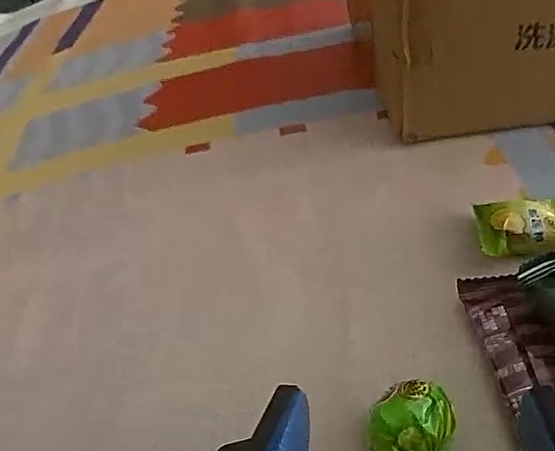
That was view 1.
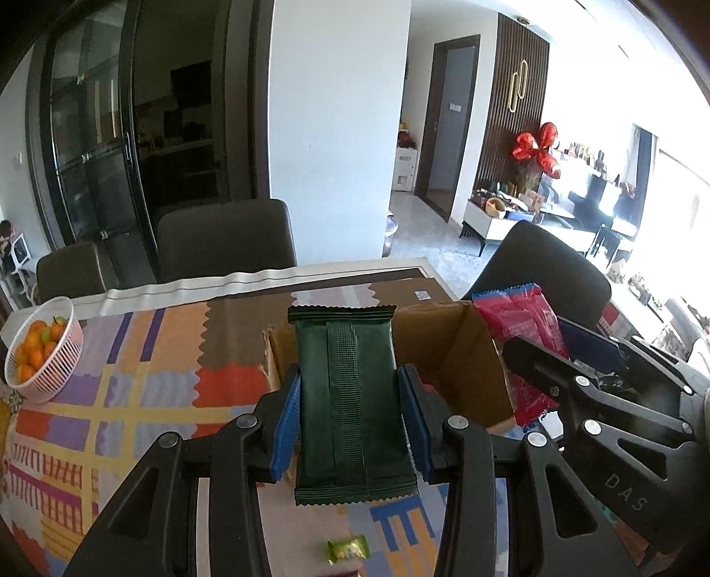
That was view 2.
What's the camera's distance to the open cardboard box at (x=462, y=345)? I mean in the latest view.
It's 32.2 centimeters away.

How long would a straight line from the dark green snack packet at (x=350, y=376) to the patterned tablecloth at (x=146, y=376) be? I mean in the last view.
About 41.3 centimeters apart.

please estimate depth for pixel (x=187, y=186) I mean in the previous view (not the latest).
Approximately 24.9 centimeters.

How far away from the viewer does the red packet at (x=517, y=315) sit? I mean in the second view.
Maybe 12.7 centimeters.

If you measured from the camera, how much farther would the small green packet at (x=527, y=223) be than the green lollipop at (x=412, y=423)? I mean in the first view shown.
Around 4.8 centimeters, I think.

